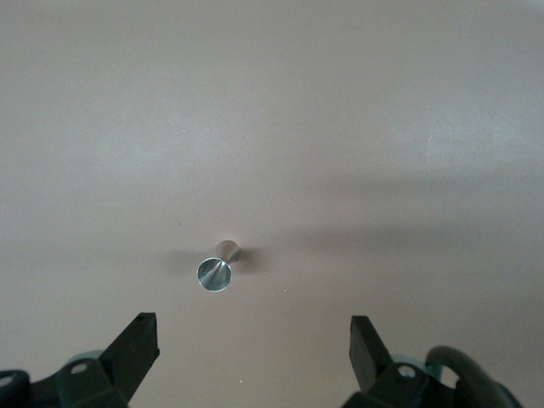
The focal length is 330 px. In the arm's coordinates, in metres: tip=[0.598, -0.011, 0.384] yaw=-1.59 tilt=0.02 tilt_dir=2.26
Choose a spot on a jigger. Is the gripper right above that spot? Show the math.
Jigger: pixel (217, 268)
Going straight down, the gripper lands at: (271, 221)
Offset right in the image ≈ -0.080 m
Offset up in the image ≈ -0.058 m
Image right, in the arm's axes = (cos(yaw), sin(yaw)) = (cos(-1.59), sin(-1.59)) = (-0.019, -1.000)
Image up, in the arm's axes = (-sin(yaw), cos(yaw)) = (1.000, -0.019)
Move = offset right × image right + offset up × image up = -0.080 × (-0.019, -1.000) + (-0.058) × (1.000, -0.019) = (-0.056, 0.081) m
Target = tip + move = (0.598, -0.011) + (-0.056, 0.081) = (0.542, 0.070) m
Length of the move = √((-0.056)² + 0.081²) = 0.098 m
Lined up (within 0.02 m)? 0.098 ≥ 0.02, so no
